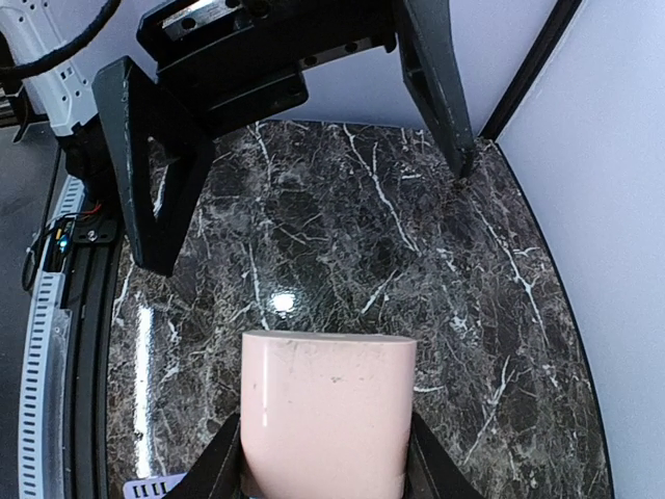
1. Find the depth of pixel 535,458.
37.7 centimeters
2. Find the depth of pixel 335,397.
7.3 centimeters
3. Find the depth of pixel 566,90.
51.7 centimeters
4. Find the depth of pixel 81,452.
29.6 centimeters
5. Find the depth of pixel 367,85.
60.0 centimeters
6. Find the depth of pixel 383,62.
56.0 centimeters
